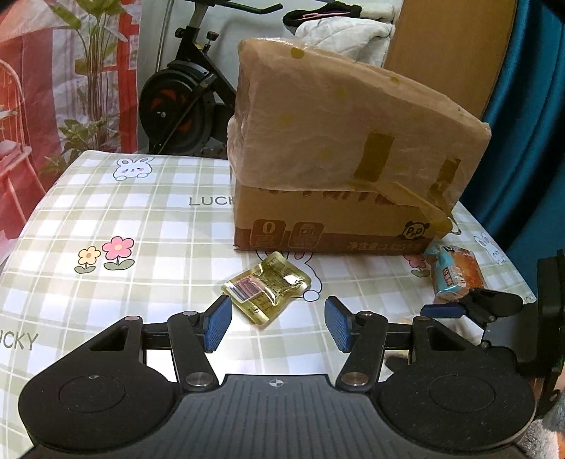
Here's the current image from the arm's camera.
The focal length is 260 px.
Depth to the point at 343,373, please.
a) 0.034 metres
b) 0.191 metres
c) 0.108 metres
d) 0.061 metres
d
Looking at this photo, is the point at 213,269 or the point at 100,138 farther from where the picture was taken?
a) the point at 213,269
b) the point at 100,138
b
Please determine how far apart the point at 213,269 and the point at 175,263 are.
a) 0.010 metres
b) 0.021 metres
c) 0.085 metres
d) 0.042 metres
d
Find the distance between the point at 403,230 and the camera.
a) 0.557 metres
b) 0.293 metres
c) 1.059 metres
b
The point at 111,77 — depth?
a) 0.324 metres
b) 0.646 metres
b
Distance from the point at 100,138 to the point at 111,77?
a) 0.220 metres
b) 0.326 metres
a
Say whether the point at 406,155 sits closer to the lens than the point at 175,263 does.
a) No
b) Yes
b
